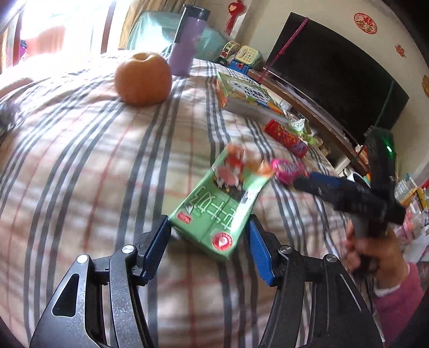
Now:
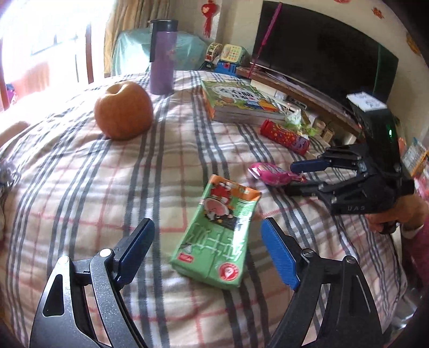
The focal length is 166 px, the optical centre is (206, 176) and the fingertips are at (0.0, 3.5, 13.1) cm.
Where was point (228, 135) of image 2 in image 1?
[236, 125]
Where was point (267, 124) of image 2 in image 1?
[272, 124]
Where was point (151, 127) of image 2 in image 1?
[165, 101]
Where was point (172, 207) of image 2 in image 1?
[179, 173]
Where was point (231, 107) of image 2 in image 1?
[243, 101]
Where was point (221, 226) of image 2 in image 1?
[227, 195]
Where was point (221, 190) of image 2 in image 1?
[236, 161]
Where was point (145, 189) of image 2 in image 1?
[155, 151]
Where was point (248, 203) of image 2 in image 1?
[260, 179]
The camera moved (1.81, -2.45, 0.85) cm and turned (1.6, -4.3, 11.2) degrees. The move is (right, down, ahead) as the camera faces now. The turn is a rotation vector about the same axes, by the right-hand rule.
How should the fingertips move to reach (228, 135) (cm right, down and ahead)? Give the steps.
In image 1: (236, 125)
Lens distortion: too large to triangulate
Depth by eye ≈ 25.7 cm
Right of the camera ≈ 3.6 cm
Down from the camera ≈ -6.4 cm
From the fingertips = (right, down, depth) - fingertips = (3.6, -6.4, 25.7) - (0.0, 3.5, 13.1) = (3.6, -9.9, 12.6) cm
Between the fingers? no
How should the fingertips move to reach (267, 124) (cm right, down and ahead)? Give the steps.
In image 1: (272, 124)
Lens distortion: too large to triangulate
Depth by eye ≈ 26.5 cm
Right of the camera ≈ 10.6 cm
Down from the camera ≈ -8.9 cm
From the fingertips = (right, down, depth) - fingertips = (10.6, -8.9, 26.5) - (0.0, 3.5, 13.1) = (10.6, -12.4, 13.4) cm
Between the fingers? no
